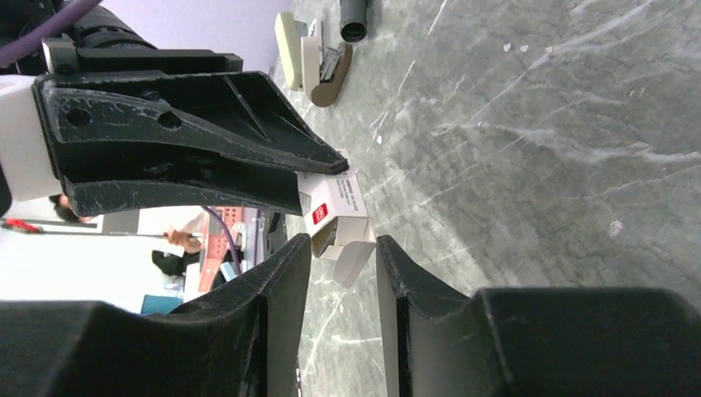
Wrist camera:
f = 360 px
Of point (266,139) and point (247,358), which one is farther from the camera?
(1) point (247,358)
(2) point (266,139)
2
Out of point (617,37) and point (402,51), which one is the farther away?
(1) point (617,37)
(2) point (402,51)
2
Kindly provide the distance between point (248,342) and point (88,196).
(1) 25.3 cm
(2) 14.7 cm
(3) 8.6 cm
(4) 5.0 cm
2
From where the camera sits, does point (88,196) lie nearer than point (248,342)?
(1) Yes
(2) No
2
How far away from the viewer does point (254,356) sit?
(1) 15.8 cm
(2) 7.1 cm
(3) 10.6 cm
2
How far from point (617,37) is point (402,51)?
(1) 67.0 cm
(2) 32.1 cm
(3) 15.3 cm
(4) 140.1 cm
3
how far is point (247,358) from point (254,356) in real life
0.4 cm
